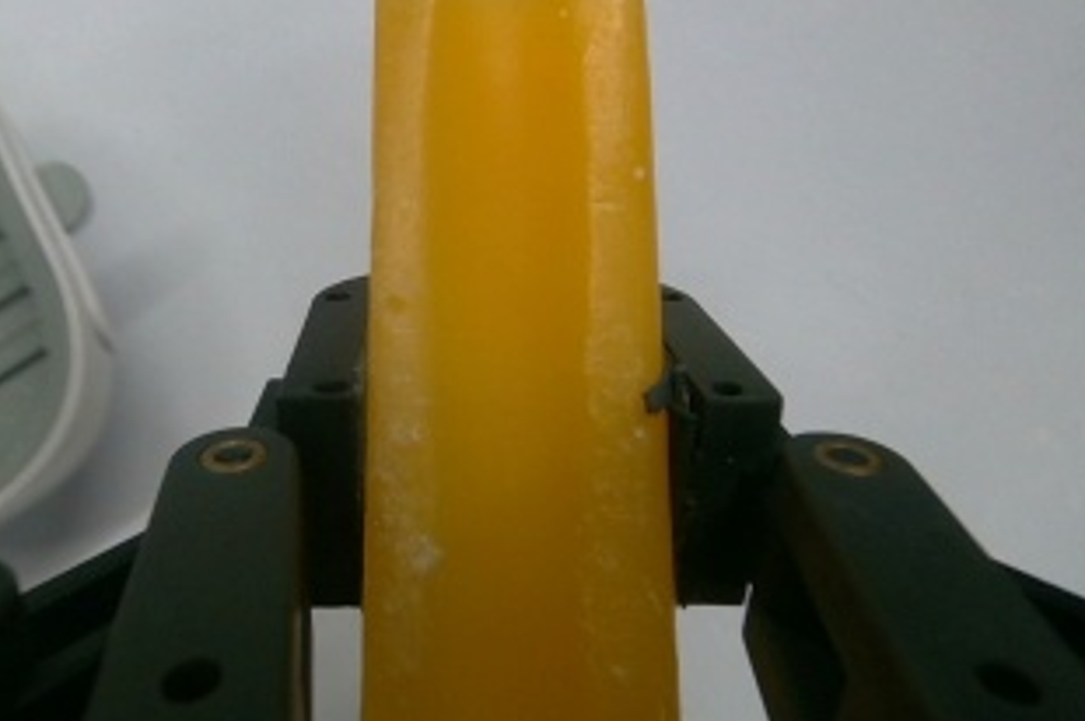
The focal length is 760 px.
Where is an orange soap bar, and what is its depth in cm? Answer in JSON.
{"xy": [523, 680], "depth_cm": 7.7}
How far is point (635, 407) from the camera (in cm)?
8.3
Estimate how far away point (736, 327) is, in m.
0.242
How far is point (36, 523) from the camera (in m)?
0.206
